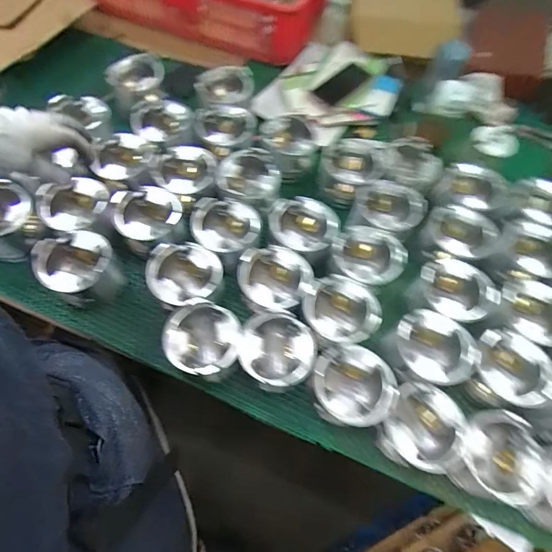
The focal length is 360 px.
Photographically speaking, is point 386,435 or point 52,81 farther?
point 52,81

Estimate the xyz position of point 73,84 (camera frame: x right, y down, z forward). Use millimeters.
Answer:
(-497, -470, 895)

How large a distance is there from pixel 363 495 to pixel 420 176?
0.911 m

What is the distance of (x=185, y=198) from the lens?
2.276ft

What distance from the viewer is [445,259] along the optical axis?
0.647 meters

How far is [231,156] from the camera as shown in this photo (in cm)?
71.6

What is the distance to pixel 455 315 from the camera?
1.992 feet

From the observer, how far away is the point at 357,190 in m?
0.705

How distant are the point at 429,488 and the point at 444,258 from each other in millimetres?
376

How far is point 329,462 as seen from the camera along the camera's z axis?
1.100 metres

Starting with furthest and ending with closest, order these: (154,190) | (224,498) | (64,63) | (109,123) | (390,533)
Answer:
1. (224,498)
2. (390,533)
3. (64,63)
4. (109,123)
5. (154,190)

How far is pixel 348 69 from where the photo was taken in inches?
33.69

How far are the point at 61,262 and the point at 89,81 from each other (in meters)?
0.538

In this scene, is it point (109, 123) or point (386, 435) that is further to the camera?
point (109, 123)

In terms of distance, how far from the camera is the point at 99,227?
653 mm

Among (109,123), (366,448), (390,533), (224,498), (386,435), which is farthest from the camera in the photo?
(224,498)

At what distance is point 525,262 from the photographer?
0.683 metres

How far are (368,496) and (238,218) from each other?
3.011 ft

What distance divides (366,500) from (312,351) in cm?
75.1

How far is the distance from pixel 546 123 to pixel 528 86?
0.363 feet

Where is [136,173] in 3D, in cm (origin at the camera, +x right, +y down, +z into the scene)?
(-25.6, -18.8, 66.8)

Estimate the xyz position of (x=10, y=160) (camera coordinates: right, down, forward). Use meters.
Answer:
(-0.286, -0.125, 0.394)

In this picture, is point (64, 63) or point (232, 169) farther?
point (64, 63)
